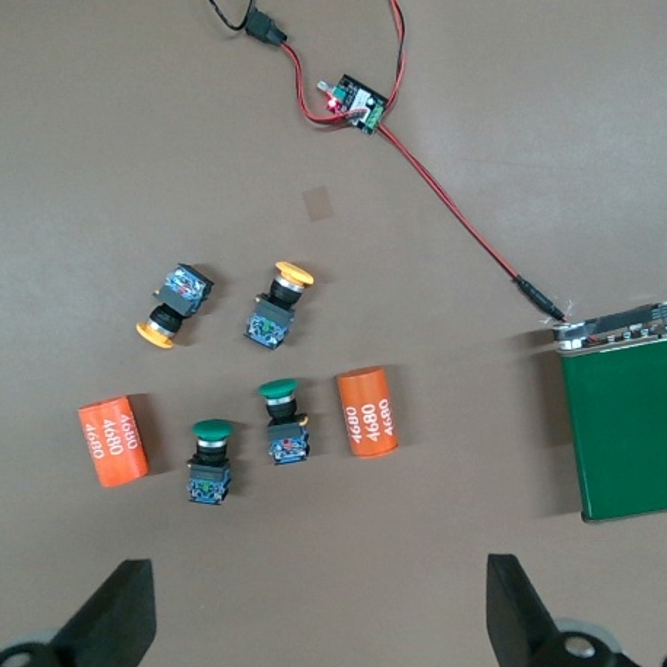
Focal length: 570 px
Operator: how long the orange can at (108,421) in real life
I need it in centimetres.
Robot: 8.2 cm
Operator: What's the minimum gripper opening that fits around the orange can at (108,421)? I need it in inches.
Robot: 1.8 in
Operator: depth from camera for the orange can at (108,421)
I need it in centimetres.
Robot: 53.7 cm
